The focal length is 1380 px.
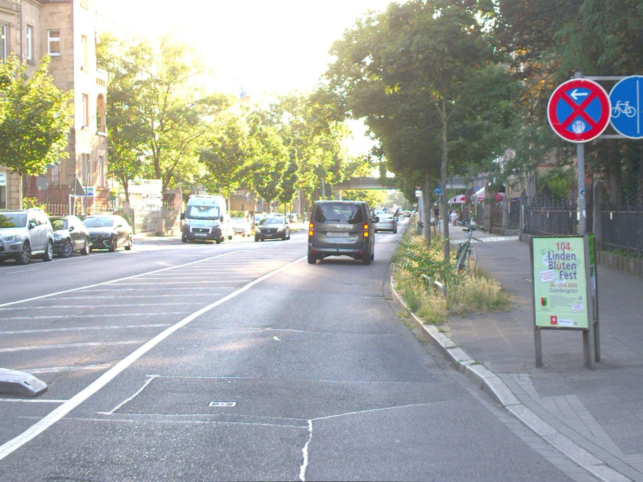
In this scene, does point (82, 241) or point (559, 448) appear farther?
point (82, 241)

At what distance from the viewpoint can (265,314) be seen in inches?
869

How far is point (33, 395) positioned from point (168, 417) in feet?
3.89

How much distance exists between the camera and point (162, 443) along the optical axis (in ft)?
32.1

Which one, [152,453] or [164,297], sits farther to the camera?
[164,297]

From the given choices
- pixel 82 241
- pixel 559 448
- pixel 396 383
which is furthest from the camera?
pixel 82 241

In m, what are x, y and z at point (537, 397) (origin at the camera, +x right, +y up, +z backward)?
(1.92, -1.38, -12.25)

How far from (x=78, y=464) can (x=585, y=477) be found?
330 centimetres

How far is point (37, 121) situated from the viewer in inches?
2025

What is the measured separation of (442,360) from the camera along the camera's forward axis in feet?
53.1

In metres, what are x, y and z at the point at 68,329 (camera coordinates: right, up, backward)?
(-3.37, -1.18, -18.35)

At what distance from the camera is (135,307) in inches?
912

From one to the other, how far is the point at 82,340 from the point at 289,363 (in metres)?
3.16

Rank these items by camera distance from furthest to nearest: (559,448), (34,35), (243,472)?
(34,35) > (559,448) > (243,472)

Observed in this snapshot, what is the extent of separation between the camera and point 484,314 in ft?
65.9

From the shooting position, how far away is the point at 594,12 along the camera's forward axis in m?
27.2

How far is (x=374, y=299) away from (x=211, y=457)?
18140mm

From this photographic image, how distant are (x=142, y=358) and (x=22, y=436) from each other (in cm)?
516

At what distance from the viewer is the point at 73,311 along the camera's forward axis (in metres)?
21.4

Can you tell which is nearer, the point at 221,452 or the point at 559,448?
the point at 221,452

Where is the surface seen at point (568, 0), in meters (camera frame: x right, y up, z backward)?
(5.18, 5.03, -28.98)

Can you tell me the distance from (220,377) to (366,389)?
1568mm

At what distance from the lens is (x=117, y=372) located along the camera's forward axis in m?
13.9
